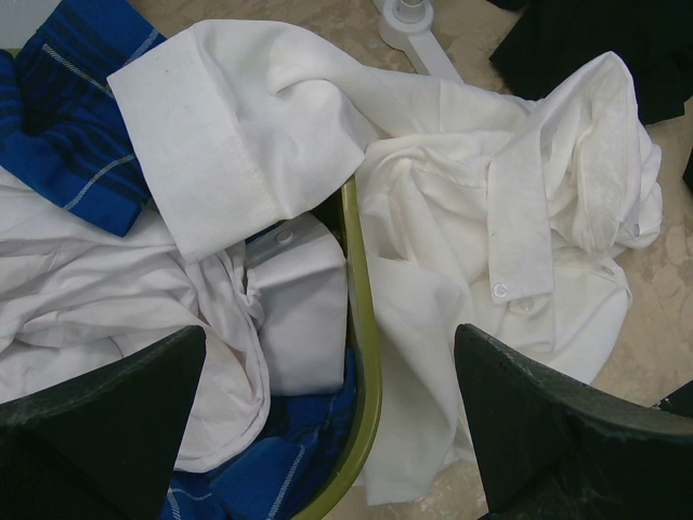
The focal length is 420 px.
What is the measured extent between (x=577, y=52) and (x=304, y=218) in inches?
14.94

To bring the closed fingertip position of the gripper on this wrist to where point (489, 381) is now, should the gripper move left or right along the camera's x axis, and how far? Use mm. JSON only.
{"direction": "right", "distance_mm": 45}

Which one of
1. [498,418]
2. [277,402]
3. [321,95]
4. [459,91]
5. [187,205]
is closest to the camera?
[498,418]

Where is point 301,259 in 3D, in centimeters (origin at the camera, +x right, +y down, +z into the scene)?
(-3.0, -0.2, 24.8)

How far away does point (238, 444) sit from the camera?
253mm

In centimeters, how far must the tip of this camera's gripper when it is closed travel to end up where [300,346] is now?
12.2

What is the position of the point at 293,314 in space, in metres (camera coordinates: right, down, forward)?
(-0.036, 0.032, 0.261)

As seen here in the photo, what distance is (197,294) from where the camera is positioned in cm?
24.8

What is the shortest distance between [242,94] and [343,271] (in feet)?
0.39

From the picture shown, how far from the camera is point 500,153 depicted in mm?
306

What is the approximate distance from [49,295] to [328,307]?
0.495 ft

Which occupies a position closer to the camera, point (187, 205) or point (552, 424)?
point (552, 424)

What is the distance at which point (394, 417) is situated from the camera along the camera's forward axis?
0.29 meters

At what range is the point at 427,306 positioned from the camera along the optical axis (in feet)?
0.85

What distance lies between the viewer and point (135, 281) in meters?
0.24

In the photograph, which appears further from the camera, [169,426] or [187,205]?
[187,205]

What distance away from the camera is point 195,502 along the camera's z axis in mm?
206

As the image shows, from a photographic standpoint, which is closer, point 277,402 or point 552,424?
point 552,424

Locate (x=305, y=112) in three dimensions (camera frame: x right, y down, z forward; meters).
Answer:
(-0.027, -0.089, 0.248)

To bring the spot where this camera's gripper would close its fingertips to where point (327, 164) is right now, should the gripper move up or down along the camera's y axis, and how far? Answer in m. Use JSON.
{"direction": "up", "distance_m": 0.080}

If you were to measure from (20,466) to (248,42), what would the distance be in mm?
238

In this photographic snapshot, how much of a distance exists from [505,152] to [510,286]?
9.7 cm

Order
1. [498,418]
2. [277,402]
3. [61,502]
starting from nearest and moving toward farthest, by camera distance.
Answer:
[61,502] < [498,418] < [277,402]

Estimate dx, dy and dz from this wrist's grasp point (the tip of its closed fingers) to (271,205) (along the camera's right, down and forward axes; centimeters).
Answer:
(-3.6, -5.7, 8.4)

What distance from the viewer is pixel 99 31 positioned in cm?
23.6

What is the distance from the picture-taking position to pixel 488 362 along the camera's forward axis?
0.371 feet

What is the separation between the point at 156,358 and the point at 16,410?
0.120ft
